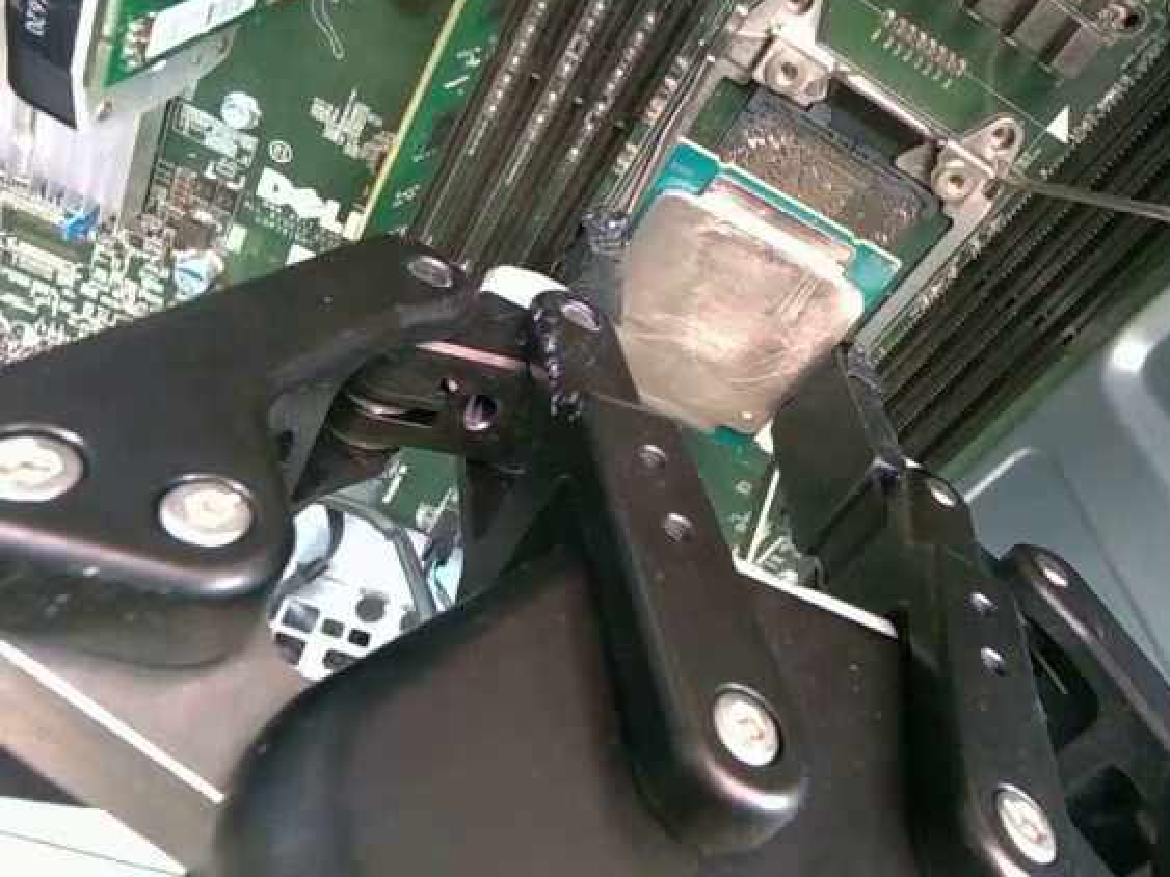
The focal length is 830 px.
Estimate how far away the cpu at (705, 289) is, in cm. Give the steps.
Actual size: about 4.1 cm
Endpoints: (623, 239), (817, 357)
Size in pixels = sqrt((817 - 623)^2 + (357 - 239)^2) = 227 px
Distance from the camera = focal length * actual size / size in pixels = 830 * 4.1 / 227 = 15.0 cm
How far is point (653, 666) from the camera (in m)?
0.064
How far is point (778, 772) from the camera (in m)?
0.060
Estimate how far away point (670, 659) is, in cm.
6.4
